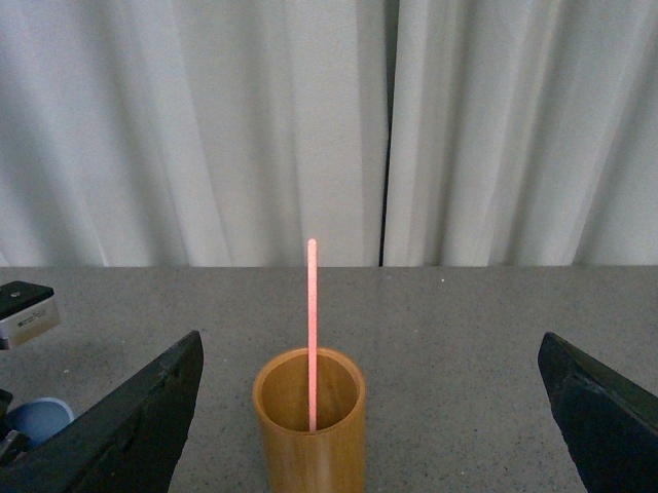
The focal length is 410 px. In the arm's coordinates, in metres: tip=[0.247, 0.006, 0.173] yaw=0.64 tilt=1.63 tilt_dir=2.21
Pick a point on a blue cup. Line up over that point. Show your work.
Blue cup: pixel (39, 418)
Where the gripper would land: below the picture
Error right in the picture ≈ -0.238 m
Error up in the picture ≈ 0.140 m
Picture right, in the arm's axes = (cos(yaw), sin(yaw)) = (cos(0.64), sin(0.64)) = (0.802, 0.597)
Picture up, in the arm's axes = (-sin(yaw), cos(yaw)) = (-0.597, 0.802)
Move = error right × picture right + error up × picture up = -0.238 × (0.802, 0.597) + 0.140 × (-0.597, 0.802) = (-0.274, -0.030) m
New position = tip + move = (0.247, 0.006) + (-0.274, -0.030) = (-0.027, -0.024) m
Distance to move = √((-0.274)² + (-0.030)²) = 0.276 m
Already lined up (within 0.02 m)? 0.276 ≥ 0.02, so no
